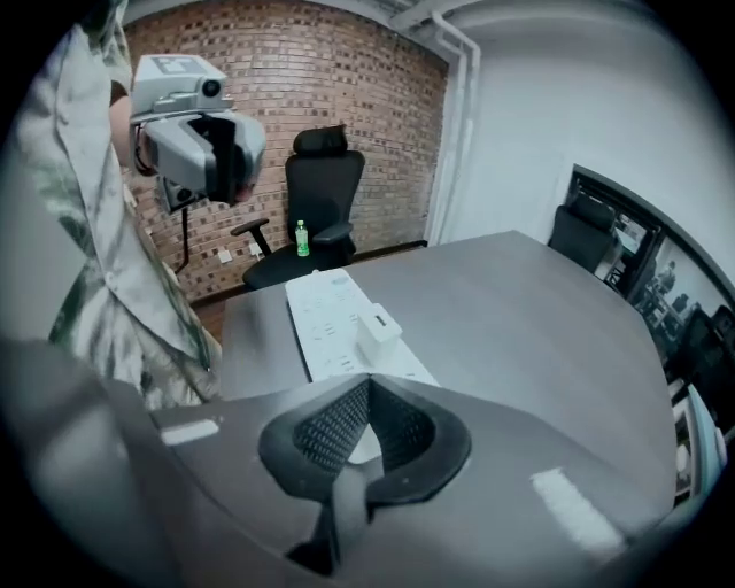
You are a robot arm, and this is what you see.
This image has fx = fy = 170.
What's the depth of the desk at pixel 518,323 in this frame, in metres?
0.198
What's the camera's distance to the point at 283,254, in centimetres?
92.1
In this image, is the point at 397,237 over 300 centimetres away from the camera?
No
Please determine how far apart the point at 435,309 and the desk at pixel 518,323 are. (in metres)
0.126
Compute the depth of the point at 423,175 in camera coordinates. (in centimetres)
157.6
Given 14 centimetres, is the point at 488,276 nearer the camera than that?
No
